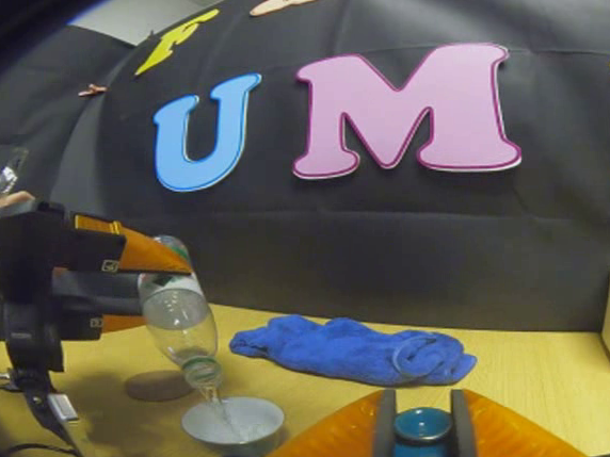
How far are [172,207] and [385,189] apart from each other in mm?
566

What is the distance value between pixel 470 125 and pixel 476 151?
0.05 metres

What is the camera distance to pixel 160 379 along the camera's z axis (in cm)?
33.4

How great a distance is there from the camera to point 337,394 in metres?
0.29

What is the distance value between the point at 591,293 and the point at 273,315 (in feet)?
1.97

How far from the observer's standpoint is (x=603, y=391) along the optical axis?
176mm

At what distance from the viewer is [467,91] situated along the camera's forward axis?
1.334 ft

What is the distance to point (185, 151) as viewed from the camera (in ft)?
2.39

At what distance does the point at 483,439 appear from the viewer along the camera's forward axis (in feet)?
0.23

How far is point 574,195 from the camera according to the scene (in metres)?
0.35

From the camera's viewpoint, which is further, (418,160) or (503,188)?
(418,160)

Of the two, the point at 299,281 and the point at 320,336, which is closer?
the point at 320,336

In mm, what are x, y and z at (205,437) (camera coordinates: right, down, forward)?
(-98, 167, 188)

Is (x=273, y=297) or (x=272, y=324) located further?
(x=273, y=297)

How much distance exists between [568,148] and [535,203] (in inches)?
4.69

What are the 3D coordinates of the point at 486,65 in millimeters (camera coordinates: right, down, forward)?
(241, -315, 384)

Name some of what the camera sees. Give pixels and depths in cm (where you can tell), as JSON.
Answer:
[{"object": "coaster", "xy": [158, 386]}, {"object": "dark blue teacup lid", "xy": [421, 449], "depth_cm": 8.2}, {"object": "blue towel", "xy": [355, 351], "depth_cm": 38.2}]

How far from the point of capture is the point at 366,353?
0.36 metres
